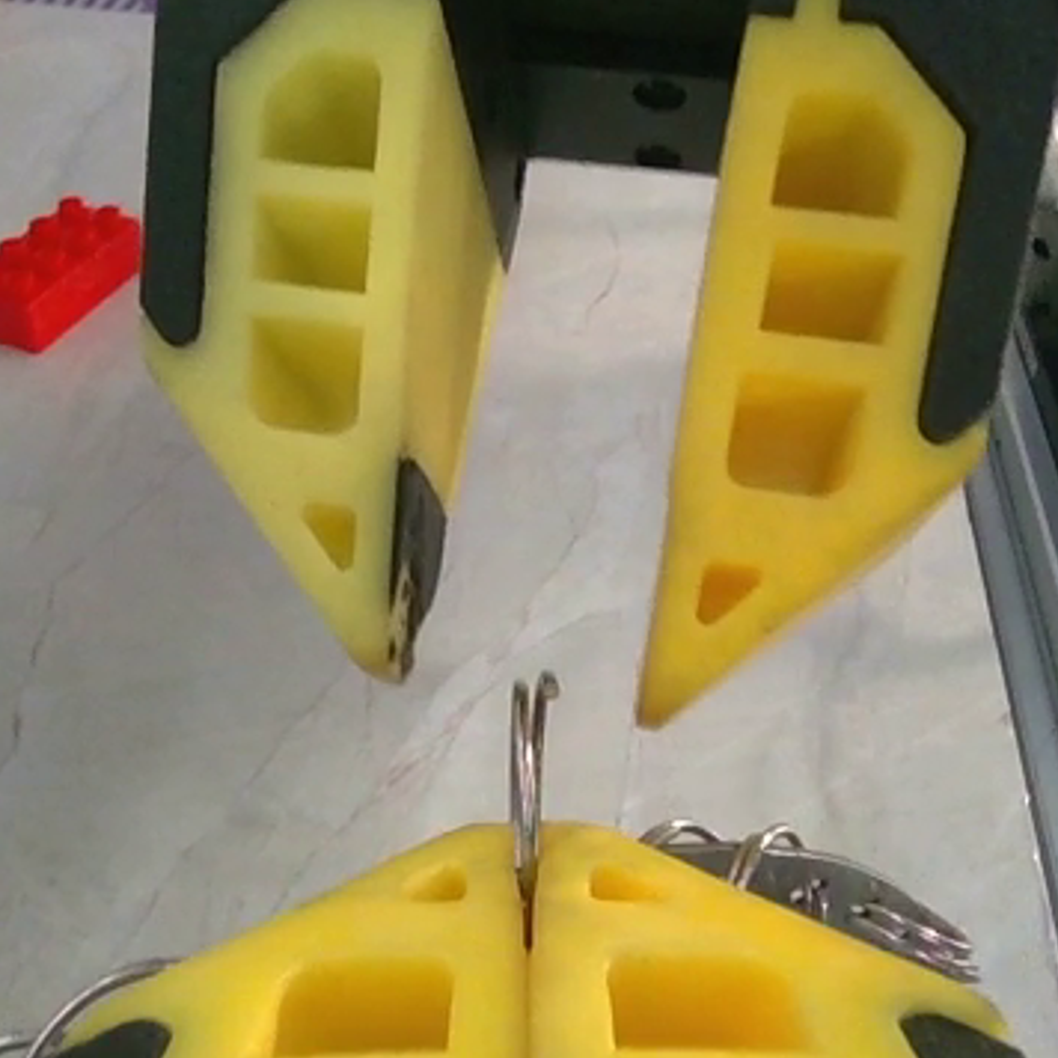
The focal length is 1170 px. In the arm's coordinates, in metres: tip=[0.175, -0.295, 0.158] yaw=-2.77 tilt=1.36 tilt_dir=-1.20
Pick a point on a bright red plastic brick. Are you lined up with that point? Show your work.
Bright red plastic brick: pixel (46, 274)
Spot straight below the gripper: below the image
Gap right in the image ≈ -0.157 m
Gap up in the image ≈ 0.290 m
Image right, in the arm's axes = (cos(yaw), sin(yaw)) = (cos(-2.77), sin(-2.77)) = (-0.932, -0.363)
Image up, in the arm's axes = (-sin(yaw), cos(yaw)) = (0.363, -0.932)
Move = gap right × image right + gap up × image up = -0.157 × (-0.932, -0.363) + 0.290 × (0.363, -0.932) = (0.252, -0.213) m
Target = tip + move = (0.175, -0.295) + (0.252, -0.213) = (0.427, -0.508) m
Distance to move = √(0.252² + (-0.213)²) = 0.330 m
Lined up (within 0.02 m)? 0.330 ≥ 0.02, so no
